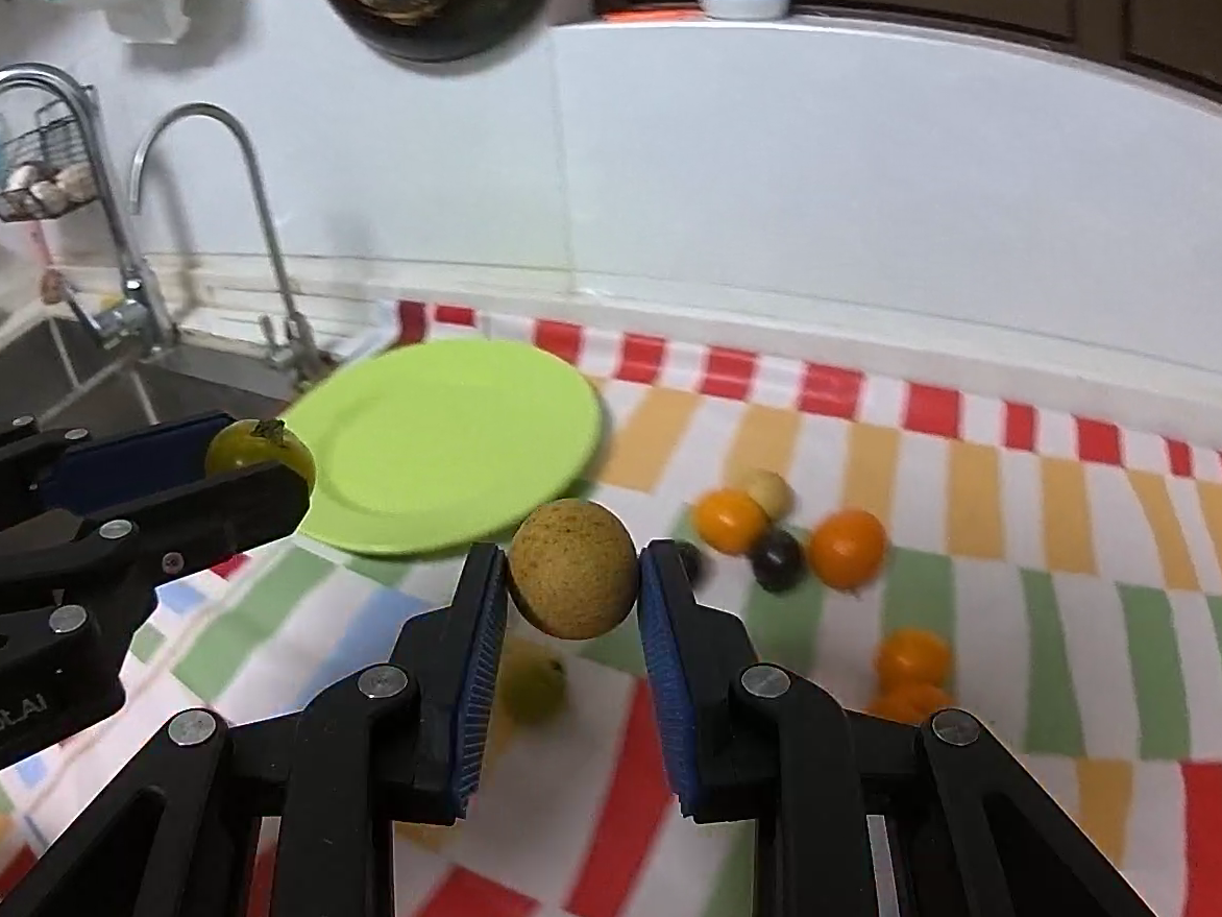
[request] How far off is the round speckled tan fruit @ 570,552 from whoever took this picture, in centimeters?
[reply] It's roughly 10.9cm from the lens.
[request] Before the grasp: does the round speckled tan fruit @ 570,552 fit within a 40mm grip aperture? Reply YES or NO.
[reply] YES
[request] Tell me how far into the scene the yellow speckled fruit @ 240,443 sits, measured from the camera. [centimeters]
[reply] It's 14.6cm away.
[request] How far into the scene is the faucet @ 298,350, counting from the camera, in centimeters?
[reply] Approximately 50.8cm.
